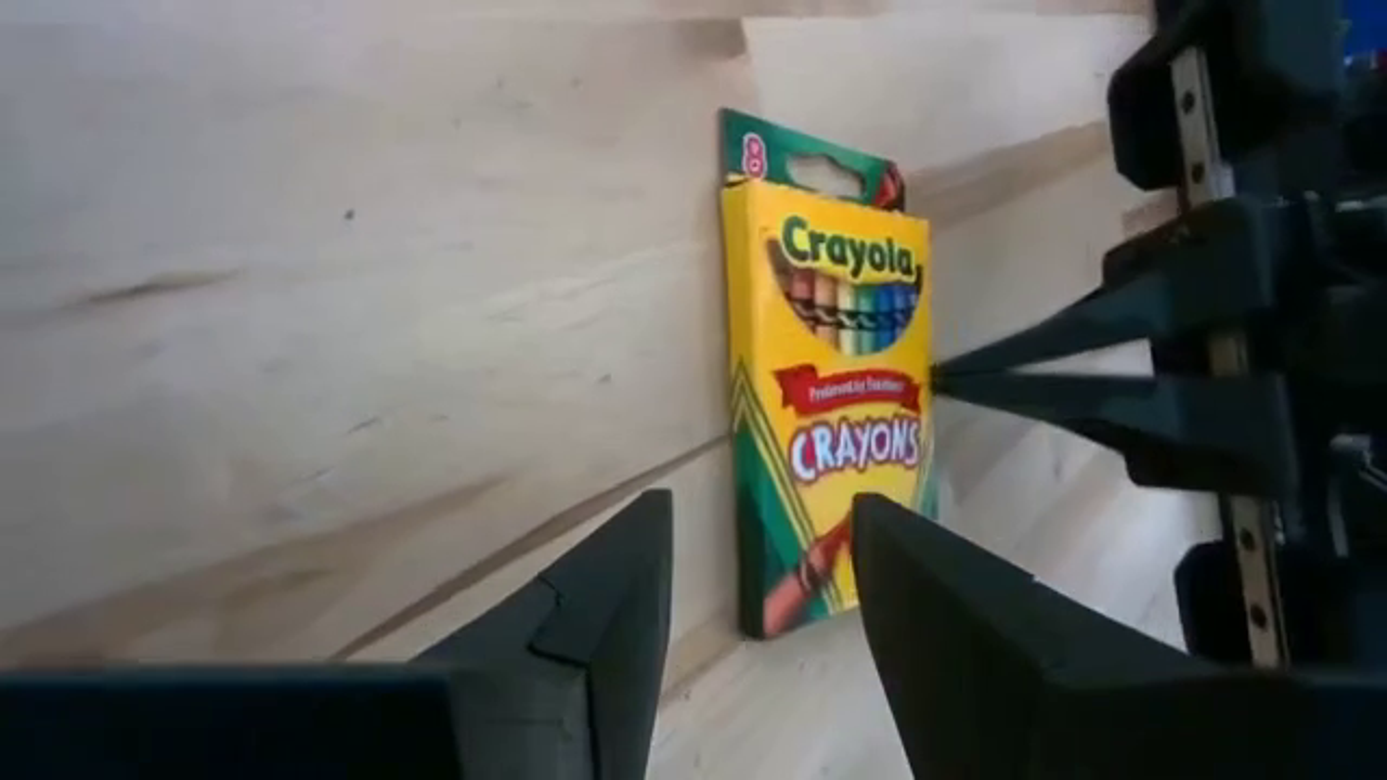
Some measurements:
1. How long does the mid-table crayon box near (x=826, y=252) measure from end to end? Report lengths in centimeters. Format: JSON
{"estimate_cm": 12}
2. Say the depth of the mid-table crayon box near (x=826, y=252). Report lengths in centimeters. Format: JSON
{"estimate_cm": 16}
